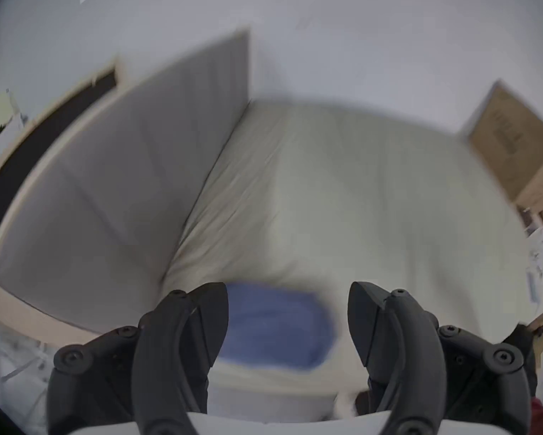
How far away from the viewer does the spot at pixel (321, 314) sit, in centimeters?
39.3 cm.
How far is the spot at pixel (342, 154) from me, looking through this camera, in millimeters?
689 mm.
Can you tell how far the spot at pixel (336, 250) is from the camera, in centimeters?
48.1 cm.
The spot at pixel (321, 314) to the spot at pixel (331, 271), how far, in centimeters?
10.4 cm.
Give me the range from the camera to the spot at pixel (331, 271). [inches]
17.8 in.
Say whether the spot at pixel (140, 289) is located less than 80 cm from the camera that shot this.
Yep.
